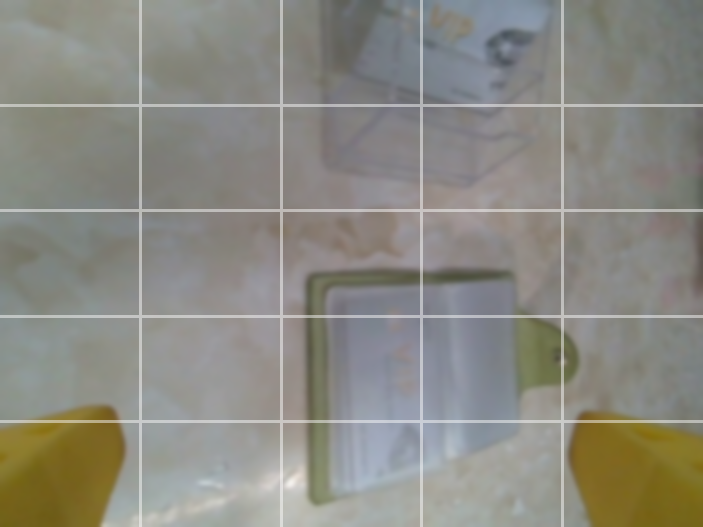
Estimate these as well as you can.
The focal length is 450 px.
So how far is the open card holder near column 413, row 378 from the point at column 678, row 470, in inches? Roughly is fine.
6 in
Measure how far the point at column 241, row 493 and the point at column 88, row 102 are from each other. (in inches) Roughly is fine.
6 in
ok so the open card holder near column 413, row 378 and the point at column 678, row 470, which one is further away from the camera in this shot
the open card holder near column 413, row 378
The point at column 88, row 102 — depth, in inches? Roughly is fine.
6 in
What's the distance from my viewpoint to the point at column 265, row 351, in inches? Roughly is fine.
8 in
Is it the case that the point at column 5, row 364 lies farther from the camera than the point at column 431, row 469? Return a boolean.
false
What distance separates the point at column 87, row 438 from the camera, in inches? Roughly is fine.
3 in
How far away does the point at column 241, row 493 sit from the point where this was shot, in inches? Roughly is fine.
7 in
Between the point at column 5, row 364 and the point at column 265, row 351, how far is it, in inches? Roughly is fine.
4 in
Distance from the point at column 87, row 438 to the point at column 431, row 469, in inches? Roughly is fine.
8 in
